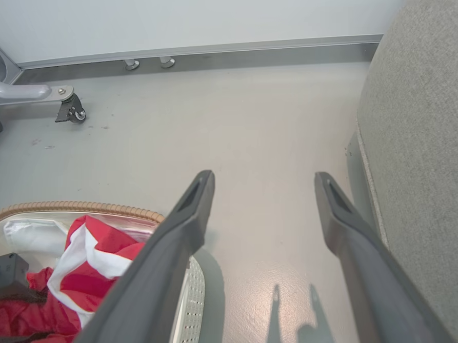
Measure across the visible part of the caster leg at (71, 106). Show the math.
Real span ≈ 6.0 cm
Edge pixels: (70, 121), (72, 94)
Span in the image = sqrt((72 - 70)^2 + (121 - 94)^2) = 27 px
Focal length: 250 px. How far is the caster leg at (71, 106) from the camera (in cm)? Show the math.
Depth = focal length * real span / span in the image = 250 * 6.0 / 27 = 55.6 cm
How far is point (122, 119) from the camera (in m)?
0.583
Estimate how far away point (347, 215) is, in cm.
8.2
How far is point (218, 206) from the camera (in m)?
0.438
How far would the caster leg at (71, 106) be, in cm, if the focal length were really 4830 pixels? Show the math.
Depth = focal length * real span / span in the image = 4830 * 6.0 / 27 = 1073.3 cm
